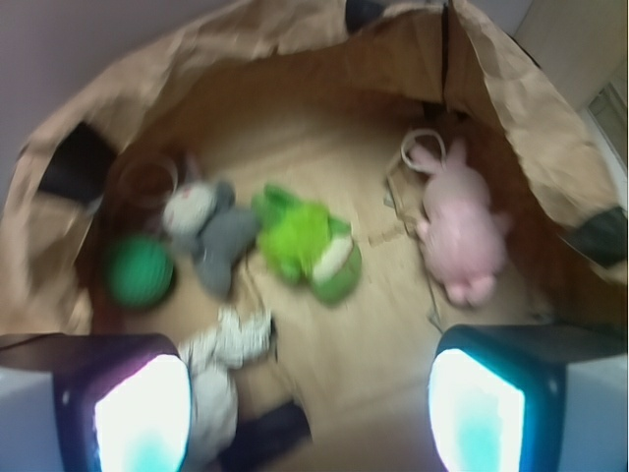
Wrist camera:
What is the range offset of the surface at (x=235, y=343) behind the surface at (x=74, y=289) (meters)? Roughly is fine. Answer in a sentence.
Measured from the camera, the surface at (x=235, y=343) sits behind the surface at (x=74, y=289) by 0.04m.
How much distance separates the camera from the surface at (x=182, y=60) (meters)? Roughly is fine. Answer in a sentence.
The surface at (x=182, y=60) has a depth from the camera of 0.15m.
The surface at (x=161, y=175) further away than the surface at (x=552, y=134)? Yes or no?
yes
